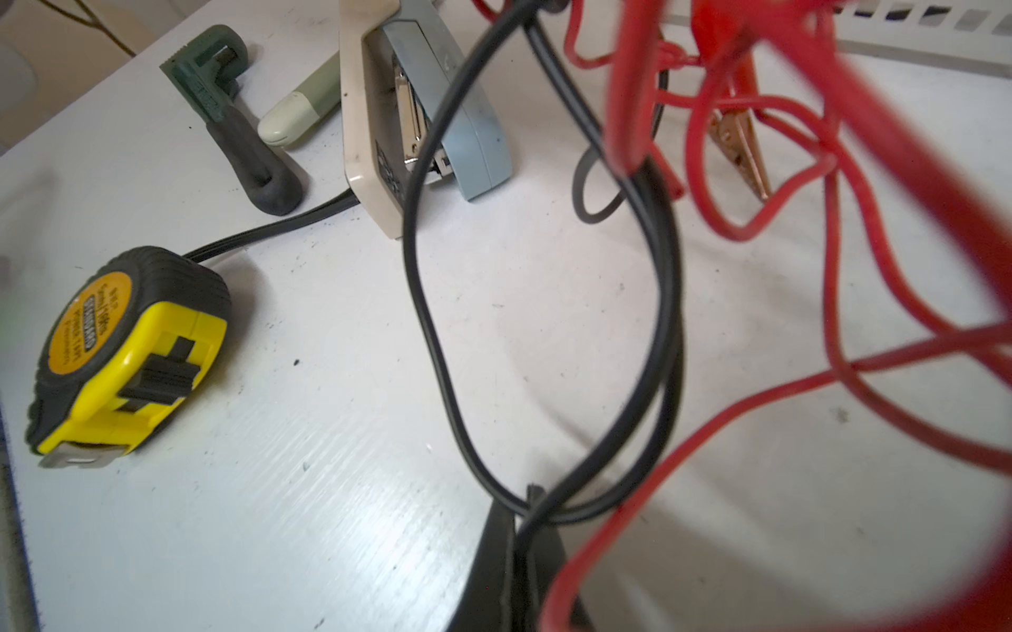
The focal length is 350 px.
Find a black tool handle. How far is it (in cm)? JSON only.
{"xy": [269, 180], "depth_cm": 20.2}
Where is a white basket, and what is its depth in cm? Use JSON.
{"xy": [880, 29], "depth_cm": 14.3}
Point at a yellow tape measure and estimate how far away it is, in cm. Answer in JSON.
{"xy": [135, 338], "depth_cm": 13.2}
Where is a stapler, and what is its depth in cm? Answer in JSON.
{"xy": [402, 58], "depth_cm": 17.5}
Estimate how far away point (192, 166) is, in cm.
24.2
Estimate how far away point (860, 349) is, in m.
0.11
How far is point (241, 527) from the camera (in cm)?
12.8
